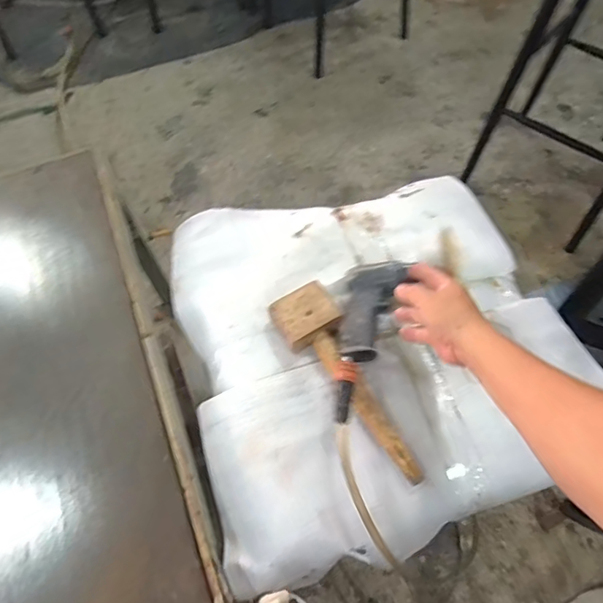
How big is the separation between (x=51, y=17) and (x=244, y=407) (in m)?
2.38

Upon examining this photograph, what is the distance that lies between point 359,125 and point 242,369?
1520 mm

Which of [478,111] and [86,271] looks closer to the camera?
[86,271]

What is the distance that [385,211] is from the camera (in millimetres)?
768

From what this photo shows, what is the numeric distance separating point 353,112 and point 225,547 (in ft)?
5.67

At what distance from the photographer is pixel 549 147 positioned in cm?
170.2

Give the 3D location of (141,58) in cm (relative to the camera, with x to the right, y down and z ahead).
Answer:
(-74.0, -113.0, 223.4)

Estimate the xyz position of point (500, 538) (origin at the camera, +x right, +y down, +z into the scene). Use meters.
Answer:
(0.484, 0.577, 1.171)

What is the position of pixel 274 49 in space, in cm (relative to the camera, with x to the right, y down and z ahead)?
(-11.2, -106.4, 203.0)

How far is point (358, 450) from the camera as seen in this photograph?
0.58 m

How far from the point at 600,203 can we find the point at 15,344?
1586 millimetres

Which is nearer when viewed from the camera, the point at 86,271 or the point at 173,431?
the point at 173,431

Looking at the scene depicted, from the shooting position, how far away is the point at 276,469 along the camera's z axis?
583 millimetres

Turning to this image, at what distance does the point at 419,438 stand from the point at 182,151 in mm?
1582

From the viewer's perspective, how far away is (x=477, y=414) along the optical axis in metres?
0.60

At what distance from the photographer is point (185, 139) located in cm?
186.0

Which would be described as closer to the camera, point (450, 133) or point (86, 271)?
point (86, 271)

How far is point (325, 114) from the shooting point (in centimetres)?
192.9

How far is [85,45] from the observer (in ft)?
7.11

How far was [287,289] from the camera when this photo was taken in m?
0.68

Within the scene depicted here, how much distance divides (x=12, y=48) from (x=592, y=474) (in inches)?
104.65

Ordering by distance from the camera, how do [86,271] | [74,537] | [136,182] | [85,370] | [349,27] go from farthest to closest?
[349,27]
[136,182]
[86,271]
[85,370]
[74,537]

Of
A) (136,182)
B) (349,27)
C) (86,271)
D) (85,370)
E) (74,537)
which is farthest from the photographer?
(349,27)
